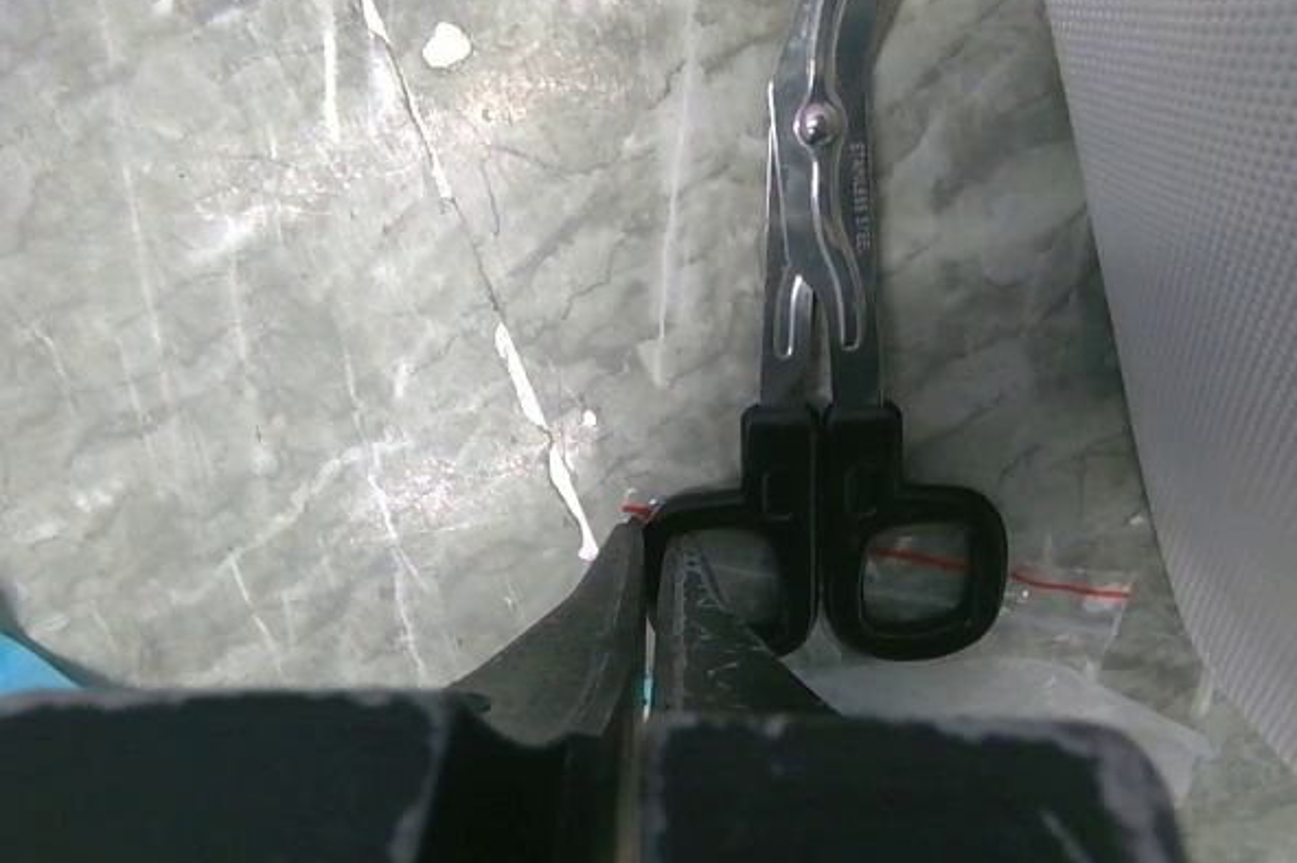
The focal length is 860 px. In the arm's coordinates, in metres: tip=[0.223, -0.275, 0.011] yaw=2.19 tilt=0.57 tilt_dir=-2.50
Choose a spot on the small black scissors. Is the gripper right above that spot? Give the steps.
Small black scissors: pixel (824, 487)
Going straight down, the gripper lands at: (665, 540)
Offset right in the picture ~ 0.027 m
Offset up in the picture ~ 0.012 m
Picture right, in the arm's axes = (cos(yaw), sin(yaw)) = (cos(2.19), sin(2.19)) = (-0.580, 0.814)
Picture up, in the arm's axes = (-sin(yaw), cos(yaw)) = (-0.814, -0.580)
Move = offset right * picture right + offset up * picture up = 0.027 * (-0.580, 0.814) + 0.012 * (-0.814, -0.580) = (-0.025, 0.015) m
New position = tip + move = (0.223, -0.275) + (-0.025, 0.015) = (0.198, -0.260) m
Distance to move = sqrt((-0.025)**2 + 0.015**2) = 0.029 m
Lined up (within 0.02 m)? 0.029 >= 0.02, so no
